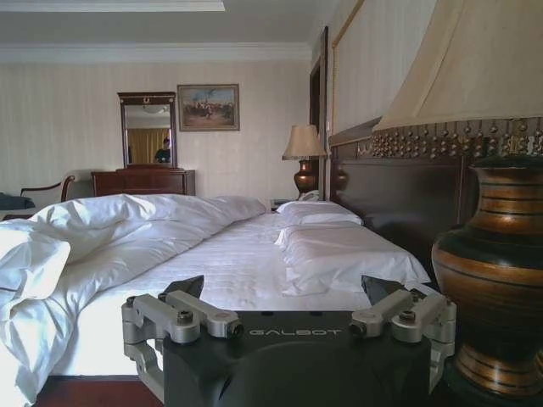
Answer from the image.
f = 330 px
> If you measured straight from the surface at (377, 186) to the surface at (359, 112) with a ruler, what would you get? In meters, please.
0.69 m.
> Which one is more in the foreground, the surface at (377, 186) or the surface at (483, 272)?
The surface at (483, 272).
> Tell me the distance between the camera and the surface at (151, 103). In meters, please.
4.28 m.
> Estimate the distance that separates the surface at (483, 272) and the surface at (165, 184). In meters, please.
3.91 m.
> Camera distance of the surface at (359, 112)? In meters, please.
2.10 m.
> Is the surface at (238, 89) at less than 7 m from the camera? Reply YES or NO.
YES.
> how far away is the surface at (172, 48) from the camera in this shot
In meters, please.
4.25 m.
